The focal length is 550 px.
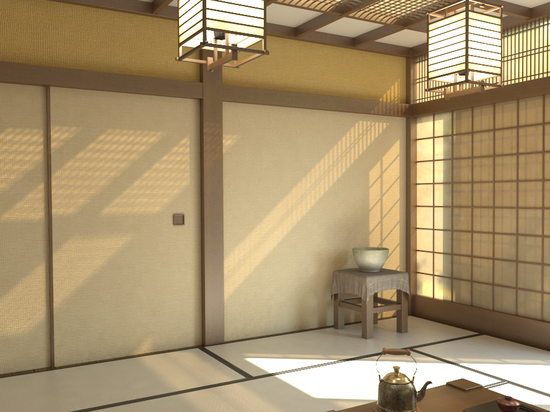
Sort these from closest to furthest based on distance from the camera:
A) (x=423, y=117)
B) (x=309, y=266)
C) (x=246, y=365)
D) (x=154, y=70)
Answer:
(x=246, y=365)
(x=154, y=70)
(x=309, y=266)
(x=423, y=117)

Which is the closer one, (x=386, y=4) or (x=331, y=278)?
(x=386, y=4)

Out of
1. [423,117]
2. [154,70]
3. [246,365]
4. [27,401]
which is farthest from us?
[423,117]

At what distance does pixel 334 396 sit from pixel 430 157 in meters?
3.25

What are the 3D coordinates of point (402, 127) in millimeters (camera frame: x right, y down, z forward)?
(1436, -887, 6200)

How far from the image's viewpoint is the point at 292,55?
5442mm

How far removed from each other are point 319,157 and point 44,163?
2.63 meters

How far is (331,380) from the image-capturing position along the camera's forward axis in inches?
157

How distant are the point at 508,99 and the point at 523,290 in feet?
5.79

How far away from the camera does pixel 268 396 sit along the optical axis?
3670mm

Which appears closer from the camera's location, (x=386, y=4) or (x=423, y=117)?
(x=386, y=4)

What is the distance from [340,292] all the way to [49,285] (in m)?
2.73

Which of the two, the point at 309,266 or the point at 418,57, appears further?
the point at 418,57

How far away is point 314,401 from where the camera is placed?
3.59m

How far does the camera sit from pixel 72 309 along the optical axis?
4.41 meters

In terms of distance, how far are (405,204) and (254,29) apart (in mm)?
4762

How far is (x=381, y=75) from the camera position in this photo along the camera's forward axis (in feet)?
19.8

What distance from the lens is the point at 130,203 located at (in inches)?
183

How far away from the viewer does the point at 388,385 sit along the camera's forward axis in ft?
8.21

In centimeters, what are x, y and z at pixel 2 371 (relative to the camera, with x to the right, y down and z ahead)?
(-209, 127, 418)

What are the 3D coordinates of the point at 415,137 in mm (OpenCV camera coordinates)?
(1583, -776, 6203)

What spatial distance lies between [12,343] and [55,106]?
188 centimetres

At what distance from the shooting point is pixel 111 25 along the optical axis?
4.54m
